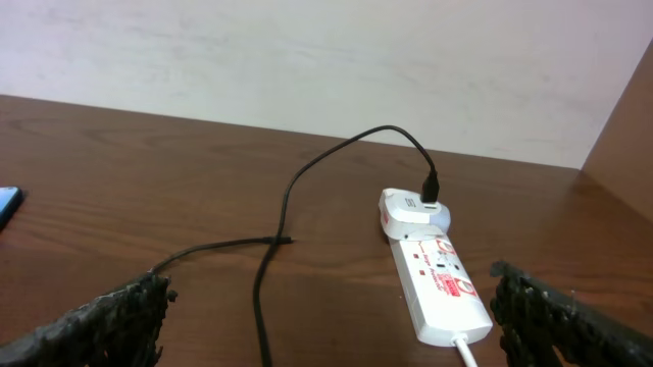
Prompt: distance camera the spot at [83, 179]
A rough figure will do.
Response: 40 cm

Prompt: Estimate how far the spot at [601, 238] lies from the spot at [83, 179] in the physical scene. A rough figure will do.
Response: 67 cm

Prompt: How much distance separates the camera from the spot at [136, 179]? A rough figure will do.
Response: 41 cm

